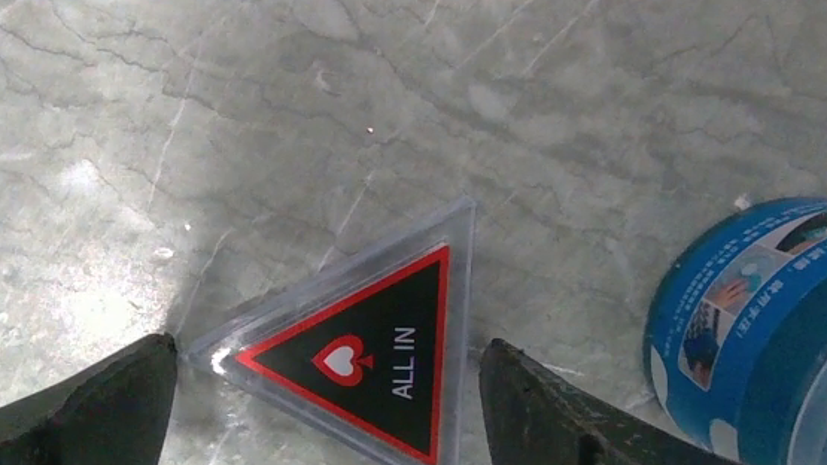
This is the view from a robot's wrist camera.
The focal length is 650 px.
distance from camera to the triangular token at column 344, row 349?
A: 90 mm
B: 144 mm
B
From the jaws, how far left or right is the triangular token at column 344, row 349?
right: 5 mm
